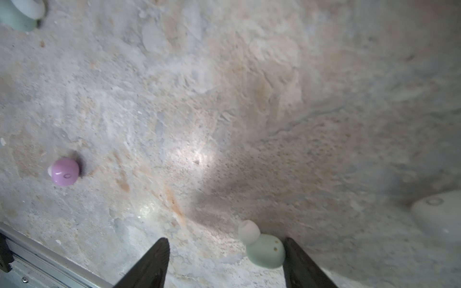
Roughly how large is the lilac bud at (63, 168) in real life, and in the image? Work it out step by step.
Physical size ≈ 2.0 cm
Edge pixels: (59, 159), (71, 184)
Size in the image = √((71 - 59)² + (184 - 159)²) = 28 px
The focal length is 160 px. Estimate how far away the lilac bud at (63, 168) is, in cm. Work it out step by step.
Depth = focal length · physical size / size in the image = 160 · 2.0 / 28 = 11.4 cm
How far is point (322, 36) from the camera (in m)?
0.060
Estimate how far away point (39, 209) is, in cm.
17.4
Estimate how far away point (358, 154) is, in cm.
6.9
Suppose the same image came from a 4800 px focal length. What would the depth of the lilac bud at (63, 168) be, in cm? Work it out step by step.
Depth = focal length · physical size / size in the image = 4800 · 2.0 / 28 = 342.9 cm
